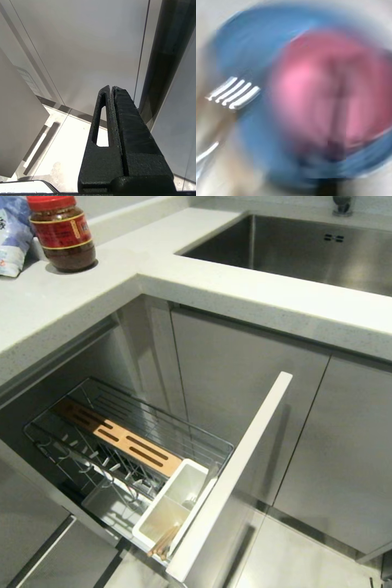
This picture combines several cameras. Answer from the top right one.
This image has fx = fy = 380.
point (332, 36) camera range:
34.2 centimeters
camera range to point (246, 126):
32.2 centimeters
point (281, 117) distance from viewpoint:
32.7 centimeters
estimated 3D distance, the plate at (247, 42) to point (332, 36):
7.8 centimeters
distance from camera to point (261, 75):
34.0 centimeters
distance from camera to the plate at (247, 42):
35.1 centimeters
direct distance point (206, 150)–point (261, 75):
7.8 centimeters
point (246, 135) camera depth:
31.8 centimeters
